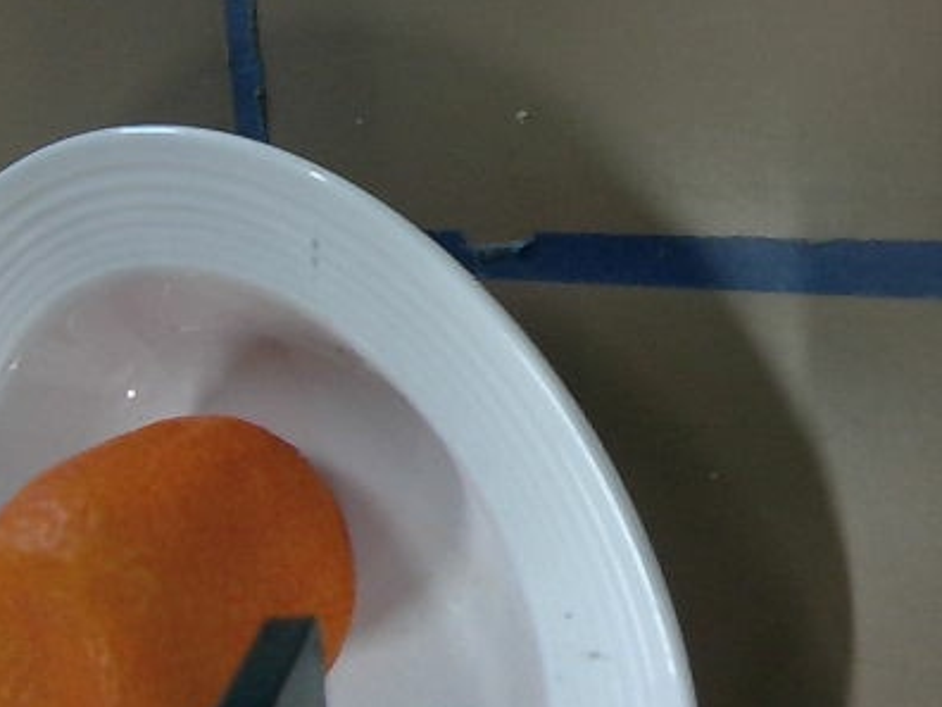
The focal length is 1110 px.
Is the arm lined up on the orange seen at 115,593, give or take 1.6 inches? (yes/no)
No
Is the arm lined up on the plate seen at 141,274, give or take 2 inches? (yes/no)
No
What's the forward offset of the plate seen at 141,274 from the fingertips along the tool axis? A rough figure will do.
3 inches
